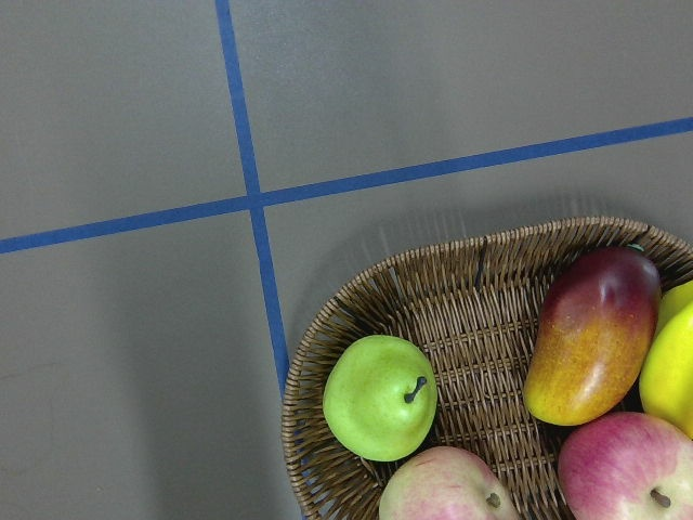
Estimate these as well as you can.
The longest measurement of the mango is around 11.3 cm.
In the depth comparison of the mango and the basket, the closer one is the mango.
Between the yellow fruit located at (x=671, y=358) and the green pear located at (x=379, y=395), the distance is 17.6 cm.
